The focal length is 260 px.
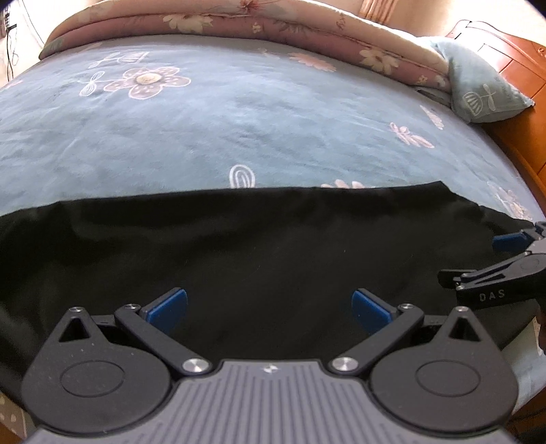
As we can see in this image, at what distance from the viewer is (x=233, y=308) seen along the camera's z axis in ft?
0.575

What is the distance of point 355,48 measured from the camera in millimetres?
687

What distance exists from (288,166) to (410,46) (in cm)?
90.5

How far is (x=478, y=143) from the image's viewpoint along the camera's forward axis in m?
0.602

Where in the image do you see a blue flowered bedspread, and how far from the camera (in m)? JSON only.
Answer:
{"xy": [238, 113], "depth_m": 0.332}

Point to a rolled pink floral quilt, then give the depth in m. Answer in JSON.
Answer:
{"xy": [273, 24], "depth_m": 0.644}

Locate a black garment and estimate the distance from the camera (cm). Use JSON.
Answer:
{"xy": [266, 246], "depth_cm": 20.7}

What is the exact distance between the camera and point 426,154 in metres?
0.405

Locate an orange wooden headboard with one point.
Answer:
[512,57]

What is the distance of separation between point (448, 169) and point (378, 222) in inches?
11.60

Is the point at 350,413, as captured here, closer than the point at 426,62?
Yes

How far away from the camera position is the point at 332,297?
7.68 inches

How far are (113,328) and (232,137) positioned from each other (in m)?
0.263

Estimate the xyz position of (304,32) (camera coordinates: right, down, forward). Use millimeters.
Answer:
(114, -695, 662)

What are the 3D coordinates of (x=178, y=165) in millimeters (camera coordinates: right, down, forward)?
(-96, -75, 248)

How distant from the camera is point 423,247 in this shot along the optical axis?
9.81 inches

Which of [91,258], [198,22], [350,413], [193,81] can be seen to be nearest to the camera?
[350,413]

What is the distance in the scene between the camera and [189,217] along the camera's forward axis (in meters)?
0.201

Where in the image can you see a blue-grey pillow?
(478, 85)

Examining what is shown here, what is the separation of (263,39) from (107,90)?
0.611m

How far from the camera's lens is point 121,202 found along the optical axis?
0.610ft
